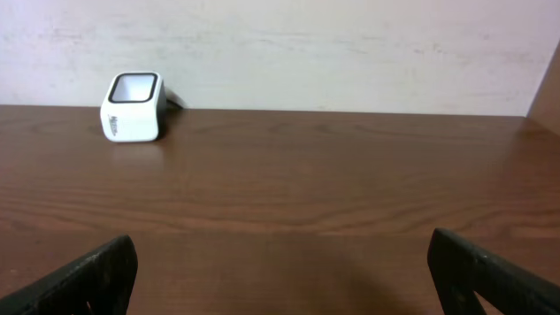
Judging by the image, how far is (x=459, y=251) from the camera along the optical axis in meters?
0.079

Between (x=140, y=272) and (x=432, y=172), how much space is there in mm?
429

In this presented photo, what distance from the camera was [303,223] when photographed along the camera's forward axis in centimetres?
33.1

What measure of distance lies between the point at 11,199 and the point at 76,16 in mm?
351

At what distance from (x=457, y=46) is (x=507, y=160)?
234mm

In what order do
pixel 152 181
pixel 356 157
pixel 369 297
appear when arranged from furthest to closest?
1. pixel 356 157
2. pixel 152 181
3. pixel 369 297

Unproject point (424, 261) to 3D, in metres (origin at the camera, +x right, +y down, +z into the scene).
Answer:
(0.145, 0.105, 0.290)

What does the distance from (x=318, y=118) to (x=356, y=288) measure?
0.373 m

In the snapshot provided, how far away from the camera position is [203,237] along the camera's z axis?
0.310 metres

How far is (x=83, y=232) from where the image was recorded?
0.313 metres

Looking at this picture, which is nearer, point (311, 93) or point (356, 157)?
point (356, 157)

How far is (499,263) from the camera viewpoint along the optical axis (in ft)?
0.222

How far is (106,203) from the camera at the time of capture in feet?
1.160

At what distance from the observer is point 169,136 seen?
1.644 ft

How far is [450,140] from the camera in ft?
1.676

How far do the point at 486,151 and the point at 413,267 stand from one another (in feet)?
1.031

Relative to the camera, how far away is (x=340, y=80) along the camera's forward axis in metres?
0.576

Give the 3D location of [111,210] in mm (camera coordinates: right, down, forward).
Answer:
(-203, 64, 343)

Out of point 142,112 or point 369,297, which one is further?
point 142,112

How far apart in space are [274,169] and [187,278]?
0.199 m

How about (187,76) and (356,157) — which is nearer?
(356,157)

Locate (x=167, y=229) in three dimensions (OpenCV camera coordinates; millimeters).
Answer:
(-125, 80, 319)

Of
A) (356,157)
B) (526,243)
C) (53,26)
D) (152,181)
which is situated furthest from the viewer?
(53,26)
